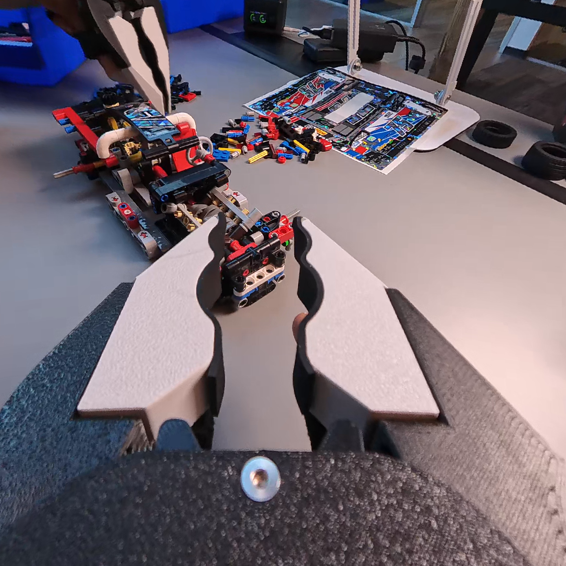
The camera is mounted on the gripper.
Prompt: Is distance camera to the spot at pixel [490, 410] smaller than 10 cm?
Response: yes

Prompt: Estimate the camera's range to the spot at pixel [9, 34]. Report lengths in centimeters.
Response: I'd estimate 45.3 cm.

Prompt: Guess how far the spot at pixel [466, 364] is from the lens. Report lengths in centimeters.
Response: Around 7.7 cm.

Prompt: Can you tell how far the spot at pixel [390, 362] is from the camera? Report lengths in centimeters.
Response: Estimated at 7.6 cm.

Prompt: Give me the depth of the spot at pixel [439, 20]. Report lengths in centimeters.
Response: Close to 339.0 cm.

